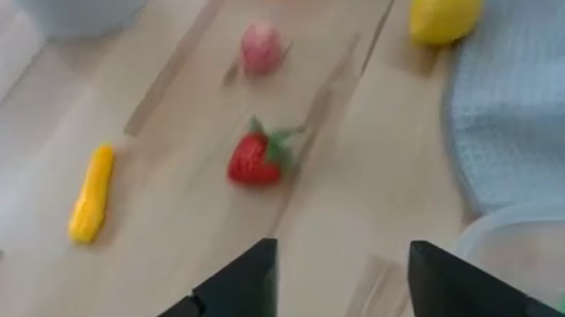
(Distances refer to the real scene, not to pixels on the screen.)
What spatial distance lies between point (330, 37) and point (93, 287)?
22.4 centimetres

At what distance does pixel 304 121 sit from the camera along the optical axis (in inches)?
11.53

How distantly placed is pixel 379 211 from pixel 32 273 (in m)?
0.203

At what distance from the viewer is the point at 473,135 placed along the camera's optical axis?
273mm

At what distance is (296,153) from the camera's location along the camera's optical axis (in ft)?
0.927

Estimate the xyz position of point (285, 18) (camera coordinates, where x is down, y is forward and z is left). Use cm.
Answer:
(-10.2, 33.3, -0.2)

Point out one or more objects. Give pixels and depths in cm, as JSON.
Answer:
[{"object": "lemon", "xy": [445, 7], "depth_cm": 28.5}, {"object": "strawberry", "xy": [256, 159], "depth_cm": 25.2}]

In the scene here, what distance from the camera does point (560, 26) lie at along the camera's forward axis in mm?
277

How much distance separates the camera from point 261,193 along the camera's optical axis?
0.891 ft

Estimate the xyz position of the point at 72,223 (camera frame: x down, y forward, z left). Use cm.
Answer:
(3.8, 25.9, 12.0)

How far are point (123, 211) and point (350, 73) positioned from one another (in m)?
0.172

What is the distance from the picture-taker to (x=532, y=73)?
10.74 inches

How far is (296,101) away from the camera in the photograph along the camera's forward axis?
0.986 ft

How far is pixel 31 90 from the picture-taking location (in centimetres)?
31.8

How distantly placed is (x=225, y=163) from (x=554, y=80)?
0.672 feet
